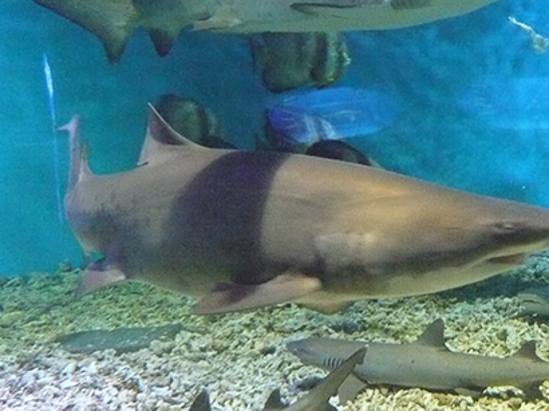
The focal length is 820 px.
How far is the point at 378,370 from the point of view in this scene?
12.9 ft

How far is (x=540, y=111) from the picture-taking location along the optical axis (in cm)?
1265

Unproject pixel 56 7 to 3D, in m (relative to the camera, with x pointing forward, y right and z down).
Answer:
(3.03, -0.77, -0.70)

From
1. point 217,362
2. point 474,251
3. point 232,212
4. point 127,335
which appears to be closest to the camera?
point 474,251

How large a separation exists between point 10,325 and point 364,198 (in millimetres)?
5509

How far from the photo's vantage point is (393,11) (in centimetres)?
267

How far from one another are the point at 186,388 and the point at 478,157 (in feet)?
29.1

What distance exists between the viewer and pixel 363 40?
454 inches

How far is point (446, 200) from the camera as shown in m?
2.07

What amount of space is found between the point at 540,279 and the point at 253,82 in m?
5.81

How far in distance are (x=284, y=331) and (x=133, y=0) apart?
2776 millimetres

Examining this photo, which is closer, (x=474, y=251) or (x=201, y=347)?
(x=474, y=251)

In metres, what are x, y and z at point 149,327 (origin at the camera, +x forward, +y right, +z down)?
(5.97, -0.89, 0.88)

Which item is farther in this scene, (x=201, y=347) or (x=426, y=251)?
(x=201, y=347)

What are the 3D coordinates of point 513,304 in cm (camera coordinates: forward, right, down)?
(558, 166, 69)

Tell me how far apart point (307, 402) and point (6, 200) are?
11783mm

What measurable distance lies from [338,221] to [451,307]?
3.78 meters

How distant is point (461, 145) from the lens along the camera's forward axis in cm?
1220

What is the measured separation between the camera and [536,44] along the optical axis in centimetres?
1251

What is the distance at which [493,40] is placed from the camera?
39.5ft

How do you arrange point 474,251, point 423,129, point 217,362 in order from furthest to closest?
point 423,129 → point 217,362 → point 474,251

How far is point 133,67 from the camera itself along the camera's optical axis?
1240cm

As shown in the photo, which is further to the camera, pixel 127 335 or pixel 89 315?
pixel 89 315
